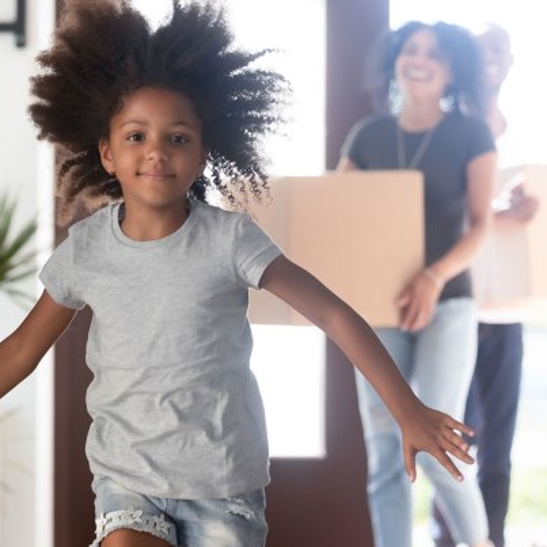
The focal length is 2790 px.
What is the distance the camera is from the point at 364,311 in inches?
259

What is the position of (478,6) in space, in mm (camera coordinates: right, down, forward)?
(596, -778, 8132)

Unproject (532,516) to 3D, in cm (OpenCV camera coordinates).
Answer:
(116, 109, 1251)

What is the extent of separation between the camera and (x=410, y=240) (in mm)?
6599

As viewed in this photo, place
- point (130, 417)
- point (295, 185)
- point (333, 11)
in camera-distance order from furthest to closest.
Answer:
point (333, 11) → point (295, 185) → point (130, 417)

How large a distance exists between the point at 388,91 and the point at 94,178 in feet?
9.88

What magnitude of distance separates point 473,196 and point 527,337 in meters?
6.38

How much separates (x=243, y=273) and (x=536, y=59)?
4.21m

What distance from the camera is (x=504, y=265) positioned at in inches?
274

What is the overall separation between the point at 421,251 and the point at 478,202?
0.91 feet

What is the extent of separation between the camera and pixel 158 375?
385 cm

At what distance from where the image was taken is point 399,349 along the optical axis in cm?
674

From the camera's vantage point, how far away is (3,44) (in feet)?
24.6

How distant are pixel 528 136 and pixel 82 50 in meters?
3.92

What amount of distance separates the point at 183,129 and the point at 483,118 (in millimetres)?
3422

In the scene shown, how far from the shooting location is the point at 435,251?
22.7 ft

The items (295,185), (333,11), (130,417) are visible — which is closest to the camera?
(130,417)

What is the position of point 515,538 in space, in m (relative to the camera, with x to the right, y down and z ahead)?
(1.02, 1.12, 11.82)

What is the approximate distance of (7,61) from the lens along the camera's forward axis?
7530 millimetres

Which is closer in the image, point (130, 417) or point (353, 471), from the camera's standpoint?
point (130, 417)

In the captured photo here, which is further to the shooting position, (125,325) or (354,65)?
(354,65)

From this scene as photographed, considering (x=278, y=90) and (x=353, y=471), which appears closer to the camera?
(x=278, y=90)

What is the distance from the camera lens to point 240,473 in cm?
386
